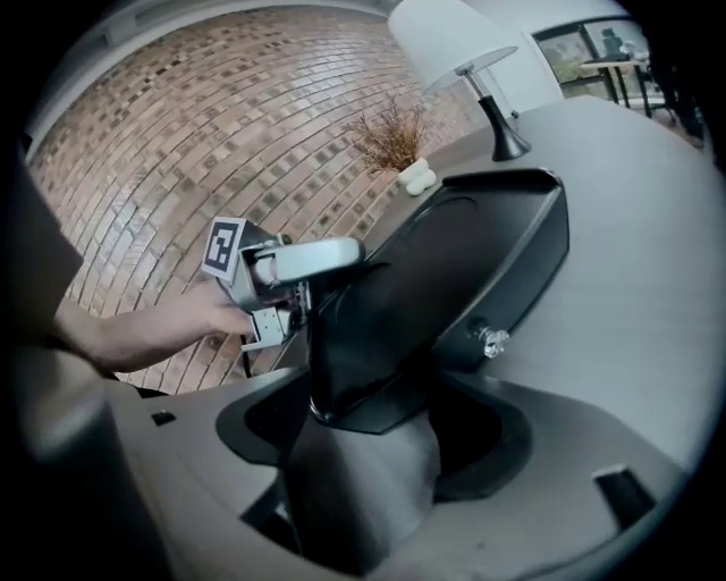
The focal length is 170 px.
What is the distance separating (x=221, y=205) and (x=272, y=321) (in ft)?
1.66

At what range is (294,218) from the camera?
53.1 centimetres

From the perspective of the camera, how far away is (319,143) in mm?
540

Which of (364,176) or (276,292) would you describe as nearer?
(276,292)

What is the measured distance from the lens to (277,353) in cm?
53.1

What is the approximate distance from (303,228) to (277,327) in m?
0.47

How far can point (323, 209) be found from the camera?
58.1 cm

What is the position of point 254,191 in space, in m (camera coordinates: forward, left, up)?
(0.452, 0.352, 0.311)

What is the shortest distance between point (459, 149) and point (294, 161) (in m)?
0.60

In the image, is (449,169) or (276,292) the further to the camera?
(449,169)

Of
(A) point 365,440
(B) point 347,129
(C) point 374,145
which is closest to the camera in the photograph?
(A) point 365,440

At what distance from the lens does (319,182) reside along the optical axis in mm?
561

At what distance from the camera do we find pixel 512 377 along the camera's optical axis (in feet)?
0.30

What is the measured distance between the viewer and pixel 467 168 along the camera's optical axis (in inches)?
13.52

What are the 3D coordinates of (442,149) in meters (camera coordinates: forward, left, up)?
(0.630, -0.370, 0.652)

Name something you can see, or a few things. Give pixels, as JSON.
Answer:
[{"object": "tray", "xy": [454, 261]}]

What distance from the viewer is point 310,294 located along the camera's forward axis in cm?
20.7

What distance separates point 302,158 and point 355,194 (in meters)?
0.25
